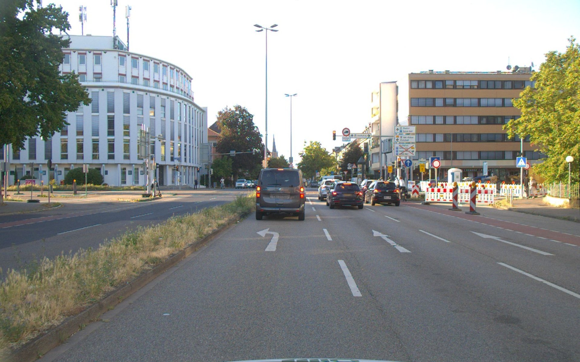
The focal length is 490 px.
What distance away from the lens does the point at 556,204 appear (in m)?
28.1

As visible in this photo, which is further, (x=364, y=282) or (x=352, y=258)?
(x=352, y=258)

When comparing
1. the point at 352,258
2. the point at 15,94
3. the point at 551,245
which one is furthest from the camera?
the point at 15,94

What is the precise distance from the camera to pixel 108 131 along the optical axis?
258 ft

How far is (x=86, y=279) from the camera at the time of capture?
19.2ft

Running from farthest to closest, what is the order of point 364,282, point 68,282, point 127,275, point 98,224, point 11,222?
point 11,222, point 98,224, point 364,282, point 127,275, point 68,282

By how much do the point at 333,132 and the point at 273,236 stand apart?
31464 mm

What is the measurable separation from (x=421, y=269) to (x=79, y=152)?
8085 centimetres

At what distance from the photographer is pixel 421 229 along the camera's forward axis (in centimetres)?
1524

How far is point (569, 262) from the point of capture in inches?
365

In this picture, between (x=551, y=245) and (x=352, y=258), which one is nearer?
(x=352, y=258)

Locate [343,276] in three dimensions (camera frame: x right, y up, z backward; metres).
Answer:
(0.77, -1.49, -7.73)

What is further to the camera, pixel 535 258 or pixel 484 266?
pixel 535 258

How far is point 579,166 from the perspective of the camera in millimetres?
29198

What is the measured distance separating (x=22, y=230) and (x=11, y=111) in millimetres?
14135

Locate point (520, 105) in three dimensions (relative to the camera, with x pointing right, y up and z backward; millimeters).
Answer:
(14718, 4502, -31754)

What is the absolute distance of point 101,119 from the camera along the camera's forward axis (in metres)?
78.3

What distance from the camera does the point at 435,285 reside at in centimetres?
712

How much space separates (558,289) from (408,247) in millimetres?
4299

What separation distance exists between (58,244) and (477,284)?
30.9 feet

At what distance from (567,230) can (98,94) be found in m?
75.9

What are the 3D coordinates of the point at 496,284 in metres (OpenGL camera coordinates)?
(2.99, -1.50, -7.24)

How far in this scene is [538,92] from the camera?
3178 cm
